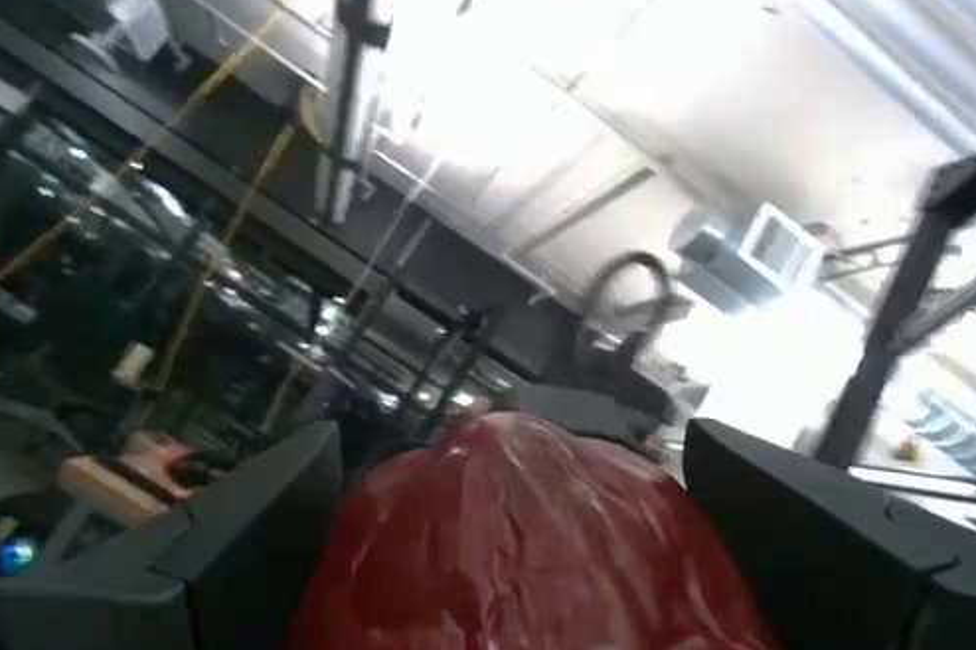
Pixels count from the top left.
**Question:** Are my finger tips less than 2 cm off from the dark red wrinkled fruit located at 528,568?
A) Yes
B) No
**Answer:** B) No

